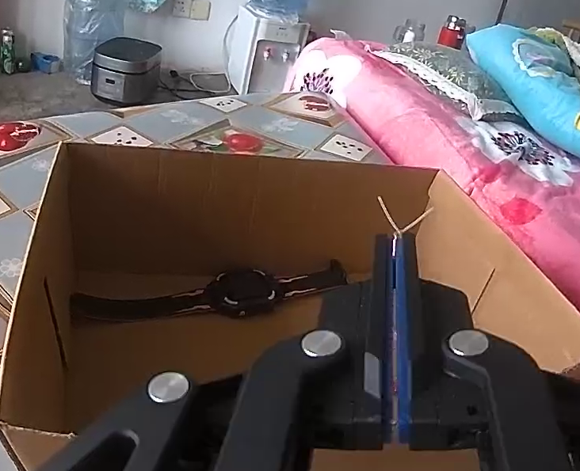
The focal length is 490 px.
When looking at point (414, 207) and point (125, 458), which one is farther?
point (414, 207)

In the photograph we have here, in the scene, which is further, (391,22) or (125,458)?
(391,22)

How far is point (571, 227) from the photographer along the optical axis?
0.49 m

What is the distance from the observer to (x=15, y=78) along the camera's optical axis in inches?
66.51

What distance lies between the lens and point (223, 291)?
0.36 meters

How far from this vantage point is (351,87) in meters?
0.81

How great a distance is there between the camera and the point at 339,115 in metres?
0.71

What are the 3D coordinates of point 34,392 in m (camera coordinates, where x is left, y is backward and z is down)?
(0.118, -0.193, 0.076)

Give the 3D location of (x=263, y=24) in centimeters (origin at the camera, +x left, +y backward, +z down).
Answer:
(13.2, -188.1, -85.8)

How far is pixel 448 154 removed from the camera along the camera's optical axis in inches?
24.26

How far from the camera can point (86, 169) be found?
309mm

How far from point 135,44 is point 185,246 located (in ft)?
5.40

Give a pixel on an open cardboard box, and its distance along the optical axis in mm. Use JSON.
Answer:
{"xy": [27, 339], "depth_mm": 193}

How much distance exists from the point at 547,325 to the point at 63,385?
0.29 meters

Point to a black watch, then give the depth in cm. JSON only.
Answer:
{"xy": [241, 289], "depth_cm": 36.2}

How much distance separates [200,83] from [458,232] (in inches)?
75.84

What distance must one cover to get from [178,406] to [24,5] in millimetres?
2190

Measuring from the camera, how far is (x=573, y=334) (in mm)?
246

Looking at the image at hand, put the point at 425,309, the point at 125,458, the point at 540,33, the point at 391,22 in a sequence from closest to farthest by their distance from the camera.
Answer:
the point at 125,458
the point at 425,309
the point at 540,33
the point at 391,22
